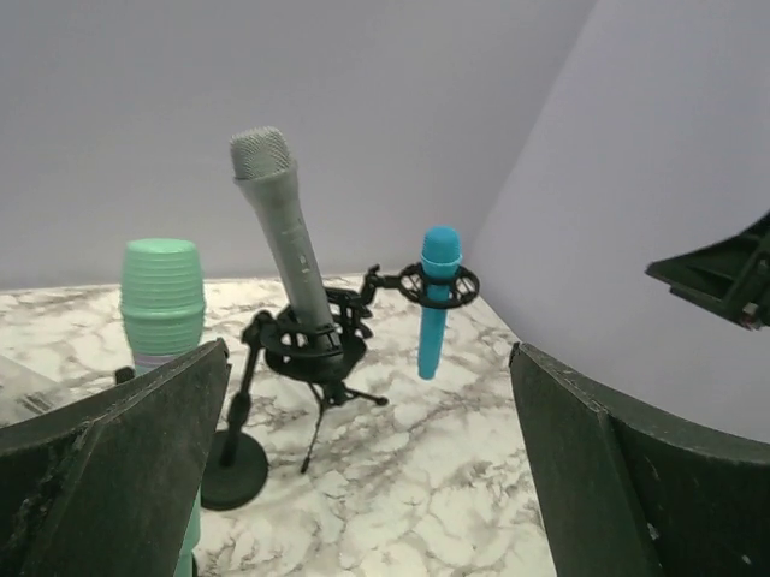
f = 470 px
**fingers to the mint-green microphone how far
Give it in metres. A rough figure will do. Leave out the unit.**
0.16

